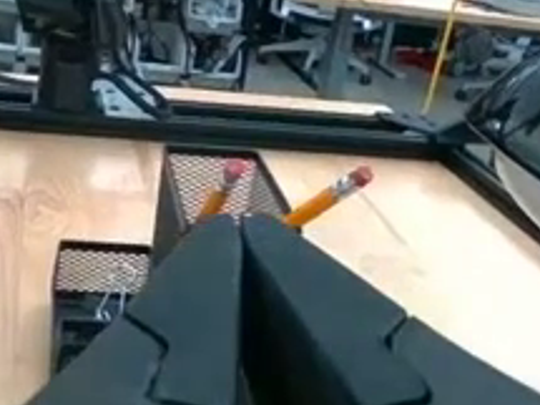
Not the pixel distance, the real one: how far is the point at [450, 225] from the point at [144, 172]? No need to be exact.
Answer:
25 cm
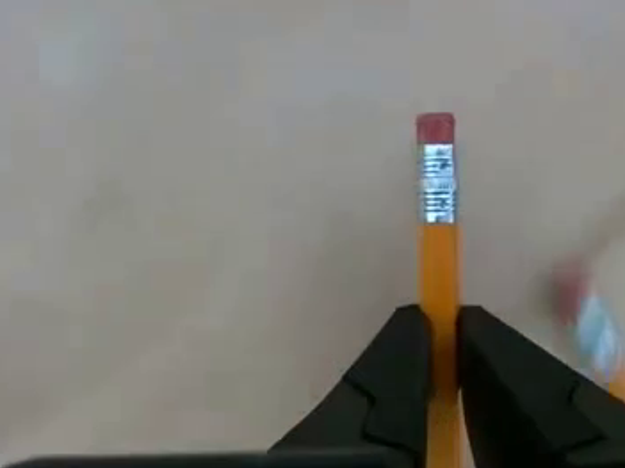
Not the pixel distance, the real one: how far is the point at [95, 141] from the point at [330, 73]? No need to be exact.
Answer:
5 cm
